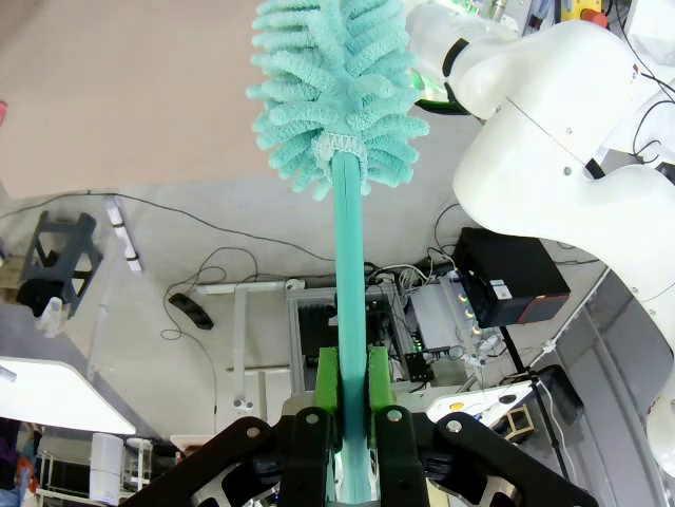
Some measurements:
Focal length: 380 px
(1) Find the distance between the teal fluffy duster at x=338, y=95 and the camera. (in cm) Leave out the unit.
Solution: 12
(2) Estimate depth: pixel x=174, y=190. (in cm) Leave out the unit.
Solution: 155
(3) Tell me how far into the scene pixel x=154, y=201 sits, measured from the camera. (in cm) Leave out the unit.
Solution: 157
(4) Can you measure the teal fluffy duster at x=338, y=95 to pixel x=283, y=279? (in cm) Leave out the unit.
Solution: 197
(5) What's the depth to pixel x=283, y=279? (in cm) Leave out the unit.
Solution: 206
